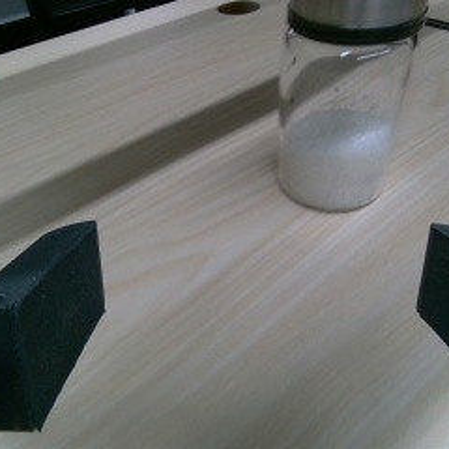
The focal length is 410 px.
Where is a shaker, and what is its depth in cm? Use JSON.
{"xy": [350, 113], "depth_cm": 22.3}
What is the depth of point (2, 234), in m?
0.26
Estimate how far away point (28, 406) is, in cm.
7.0
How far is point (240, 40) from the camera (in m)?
0.49
